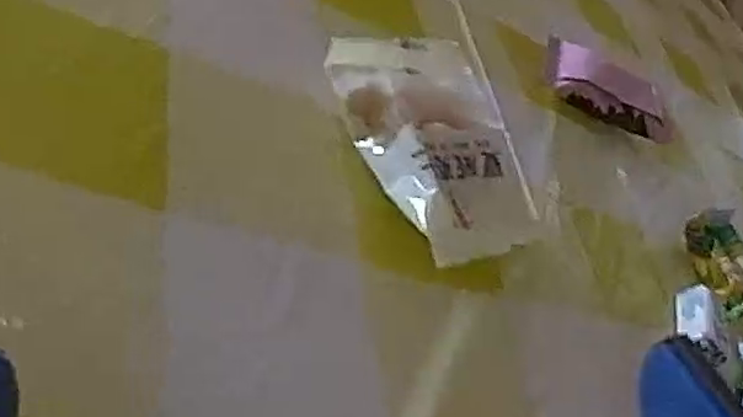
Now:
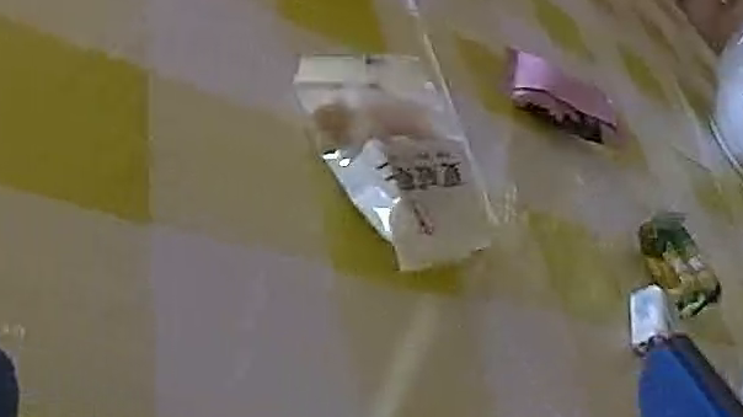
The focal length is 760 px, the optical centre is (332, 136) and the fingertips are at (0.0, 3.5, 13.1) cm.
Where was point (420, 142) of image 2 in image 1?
[458, 129]
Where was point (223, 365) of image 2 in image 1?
[241, 365]
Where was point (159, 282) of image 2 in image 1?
[175, 274]
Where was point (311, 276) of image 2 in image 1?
[341, 270]
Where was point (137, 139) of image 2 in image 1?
[155, 122]
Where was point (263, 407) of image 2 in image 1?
[284, 411]
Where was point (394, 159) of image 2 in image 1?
[431, 147]
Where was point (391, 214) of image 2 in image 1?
[427, 205]
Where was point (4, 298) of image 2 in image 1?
[8, 285]
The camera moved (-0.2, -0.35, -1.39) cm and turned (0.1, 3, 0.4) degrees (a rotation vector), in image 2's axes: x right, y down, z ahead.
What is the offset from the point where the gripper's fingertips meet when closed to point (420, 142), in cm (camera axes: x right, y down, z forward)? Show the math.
Match in image 1: (458, 129)
Lens distortion: too large to triangulate
Depth: about 25.1 cm
Right of the camera = (x - centre x) * depth / focal length = (420 - 332) * 25.1 / 760 = 2.9 cm
Down from the camera = (y - centre y) * depth / focal length = (142 - 136) * 25.1 / 760 = 0.2 cm
Offset = (right, down, depth) - fingertips = (2.9, 0.2, 25.1) - (0.0, 3.5, 13.1) = (2.9, -3.3, 12.0) cm
Would the fingertips close on that exact spot? no
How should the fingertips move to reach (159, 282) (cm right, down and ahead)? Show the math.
Match in image 1: (175, 274)
Lens distortion: small
Corrected for the turn = (175, 274) rotated by (-0.1, -3, -0.4) degrees = (134, 278)
Disparity in x = 134 - 159 = -25 px
Pixels from centre = 134 - 332 = -198 px
Depth = (focal length * move right - pixels from centre * move ahead) / disparity = (760 * (-0.2) - (-198) * (-1.39)) / (-25) = (-152 - 275.22) / (-25) = -427.22 / (-25) = 17.1 cm
Right of the camera: about -4.0 cm
Down from the camera: about 3.4 cm
Offset = (right, down, depth) - fingertips = (-4.0, 3.4, 17.1) - (0.0, 3.5, 13.1) = (-4.0, -0.1, 4.0) cm
Would the fingertips close on that exact spot? no
